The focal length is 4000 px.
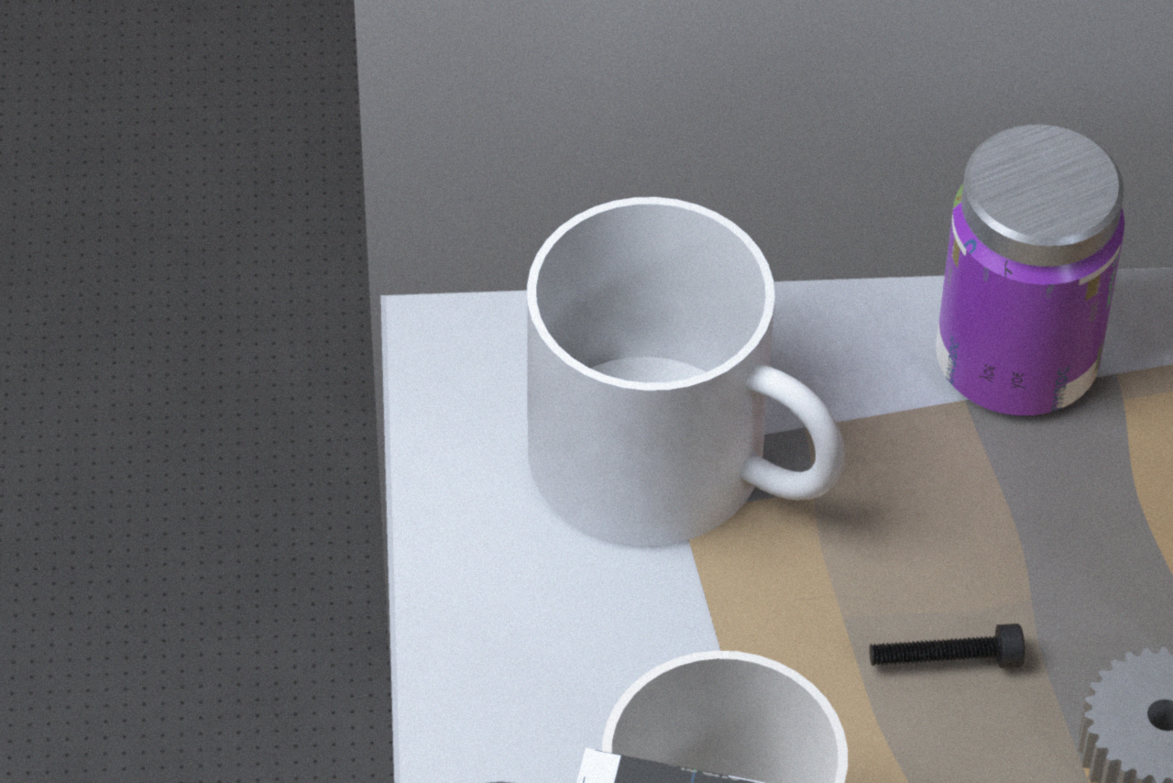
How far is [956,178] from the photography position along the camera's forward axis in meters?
1.89

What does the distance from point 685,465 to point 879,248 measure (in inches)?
22.31

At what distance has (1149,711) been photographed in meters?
1.35

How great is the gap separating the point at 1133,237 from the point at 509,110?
32.0 cm

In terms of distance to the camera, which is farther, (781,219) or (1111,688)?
(781,219)

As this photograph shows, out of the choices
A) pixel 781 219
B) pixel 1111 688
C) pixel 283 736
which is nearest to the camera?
pixel 1111 688

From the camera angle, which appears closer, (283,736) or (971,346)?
(971,346)

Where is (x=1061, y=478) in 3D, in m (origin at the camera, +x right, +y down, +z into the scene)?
(0.170, 0.031, 1.433)

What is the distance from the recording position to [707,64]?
5.955 feet

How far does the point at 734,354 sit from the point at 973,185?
11.1 cm

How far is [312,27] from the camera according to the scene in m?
2.46

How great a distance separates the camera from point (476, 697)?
1.38 meters

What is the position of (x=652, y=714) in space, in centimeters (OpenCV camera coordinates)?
(2.1, 10.4, 129.2)

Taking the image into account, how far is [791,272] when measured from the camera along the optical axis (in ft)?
6.36

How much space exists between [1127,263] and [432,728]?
68.2 centimetres

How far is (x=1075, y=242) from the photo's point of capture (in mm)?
1371

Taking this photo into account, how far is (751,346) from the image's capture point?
1353 millimetres
